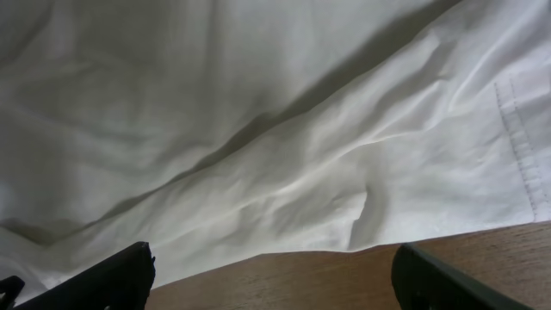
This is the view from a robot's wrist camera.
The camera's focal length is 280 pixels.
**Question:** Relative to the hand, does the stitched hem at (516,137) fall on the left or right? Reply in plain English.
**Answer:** To line up with the stitched hem at (516,137), the gripper must shift right.

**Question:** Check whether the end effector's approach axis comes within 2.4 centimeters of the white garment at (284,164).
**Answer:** Yes.

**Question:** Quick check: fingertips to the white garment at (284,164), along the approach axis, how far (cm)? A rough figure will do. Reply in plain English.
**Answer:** The remaining forward travel before the fingers are even with the white garment at (284,164) is 9 centimeters.

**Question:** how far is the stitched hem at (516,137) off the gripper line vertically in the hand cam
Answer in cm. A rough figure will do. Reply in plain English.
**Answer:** In gripper coordinates, the vertical delta from the gripper's pointing axis to the stitched hem at (516,137) is 2 centimeters up.

